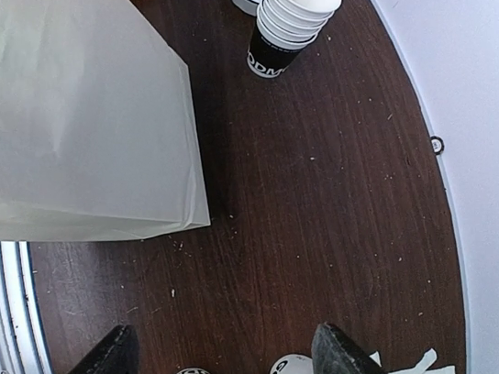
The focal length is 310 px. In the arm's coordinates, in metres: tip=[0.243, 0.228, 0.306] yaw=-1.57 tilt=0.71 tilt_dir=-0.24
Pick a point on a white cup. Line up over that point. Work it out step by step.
White cup: pixel (292, 372)
Where the gripper would land: (177, 285)
Offset right in the image ≈ 0.127 m
Offset up in the image ≈ -0.109 m
Image right, in the arm's axes = (cos(yaw), sin(yaw)) = (cos(-1.57), sin(-1.57)) = (0.001, -1.000)
Image up, in the arm's axes = (-sin(yaw), cos(yaw)) = (1.000, 0.001)
Move = offset right × image right + offset up × image up = 0.127 × (0.001, -1.000) + (-0.109) × (1.000, 0.001) = (-0.109, -0.127) m
New position = tip + move = (0.243, 0.228) + (-0.109, -0.127) = (0.134, 0.101) m
Distance to move = √((-0.109)² + (-0.127)²) = 0.167 m
Lined up before moving (within 0.02 m)? 0.167 ≥ 0.02, so no
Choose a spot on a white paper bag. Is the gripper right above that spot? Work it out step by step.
White paper bag: pixel (57, 57)
Where the gripper would land: (177, 285)
Offset right in the image ≈ -0.089 m
Offset up in the image ≈ 0.139 m
Image right, in the arm's axes = (cos(yaw), sin(yaw)) = (cos(-1.57), sin(-1.57)) = (0.001, -1.000)
Image up, in the arm's axes = (-sin(yaw), cos(yaw)) = (1.000, 0.001)
Move = offset right × image right + offset up × image up = -0.089 × (0.001, -1.000) + 0.139 × (1.000, 0.001) = (0.139, 0.089) m
New position = tip + move = (0.243, 0.228) + (0.139, 0.089) = (0.382, 0.317) m
Distance to move = √(0.139² + 0.089²) = 0.165 m
Lined up (within 0.02 m)? 0.165 ≥ 0.02, so no
